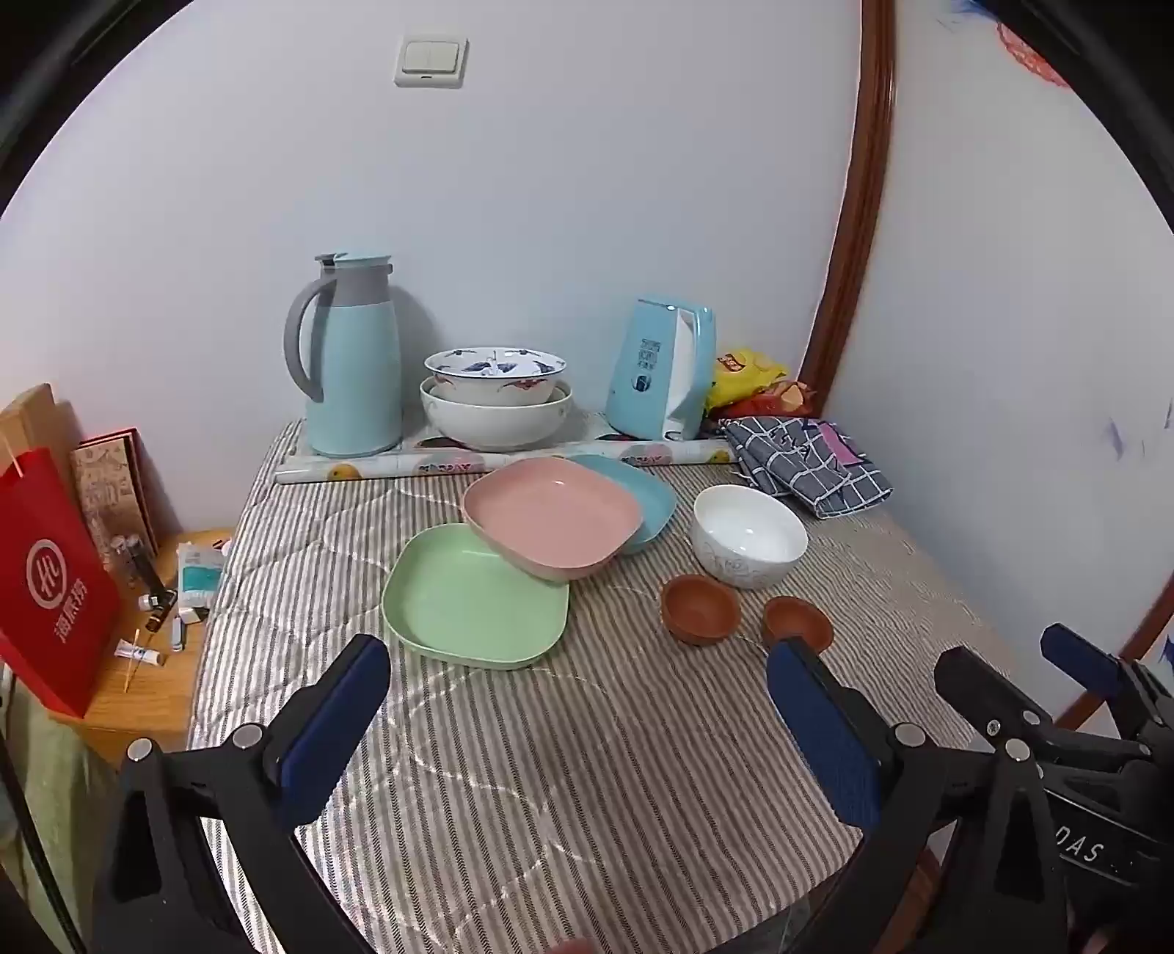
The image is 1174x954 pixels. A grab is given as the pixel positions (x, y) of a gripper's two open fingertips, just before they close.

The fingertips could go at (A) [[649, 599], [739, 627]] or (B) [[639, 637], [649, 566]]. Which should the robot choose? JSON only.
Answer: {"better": "A", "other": "slips"}

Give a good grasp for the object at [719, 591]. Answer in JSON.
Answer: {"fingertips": [[649, 597], [739, 641]]}

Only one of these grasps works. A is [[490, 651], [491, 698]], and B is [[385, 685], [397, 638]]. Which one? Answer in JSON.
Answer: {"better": "A", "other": "off_balance"}

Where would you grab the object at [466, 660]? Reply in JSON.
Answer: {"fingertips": [[468, 700], [484, 647]]}

